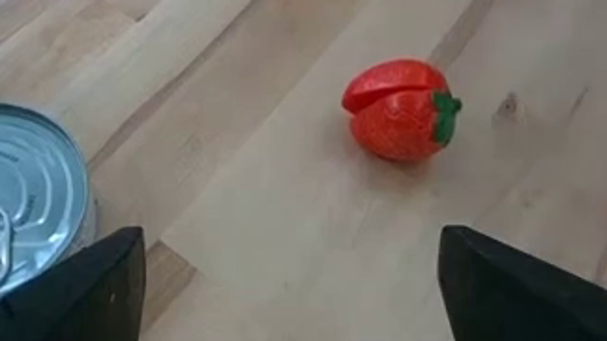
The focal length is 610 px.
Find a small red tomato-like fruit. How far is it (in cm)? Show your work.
Location: (399, 74)
Opposite edges: (343, 94), (438, 71)
Apparent size = sqrt((438 - 343)^2 + (94 - 71)^2) = 98 px
Actual size ≈ 4.2 cm
Depth = focal length * actual size / apparent size = 610 * 4.2 / 98 = 26.1 cm
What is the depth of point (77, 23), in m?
0.318
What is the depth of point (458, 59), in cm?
32.1
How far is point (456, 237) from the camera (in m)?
0.101
